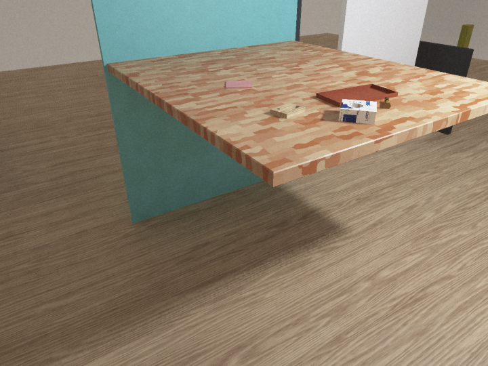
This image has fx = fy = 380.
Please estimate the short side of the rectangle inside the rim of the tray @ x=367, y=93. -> 0.092 m
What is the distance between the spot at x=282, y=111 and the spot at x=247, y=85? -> 0.268 m
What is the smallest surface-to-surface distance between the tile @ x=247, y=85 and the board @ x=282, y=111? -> 0.190 m
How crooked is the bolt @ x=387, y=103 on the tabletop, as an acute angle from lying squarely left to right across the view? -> 74 deg
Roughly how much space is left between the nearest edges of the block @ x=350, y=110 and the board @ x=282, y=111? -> 0.081 m
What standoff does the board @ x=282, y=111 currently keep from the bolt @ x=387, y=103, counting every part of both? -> 0.191 m
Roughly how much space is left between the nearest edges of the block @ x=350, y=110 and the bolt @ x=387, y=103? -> 0.048 m
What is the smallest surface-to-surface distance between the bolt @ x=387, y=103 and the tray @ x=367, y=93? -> 0.016 m
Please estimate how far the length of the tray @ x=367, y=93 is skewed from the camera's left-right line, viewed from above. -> 27 deg
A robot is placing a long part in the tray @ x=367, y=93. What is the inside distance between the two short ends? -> 0.189 m
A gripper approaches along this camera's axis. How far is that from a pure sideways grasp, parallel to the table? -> 29 deg
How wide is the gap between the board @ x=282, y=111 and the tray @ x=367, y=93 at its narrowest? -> 0.090 m
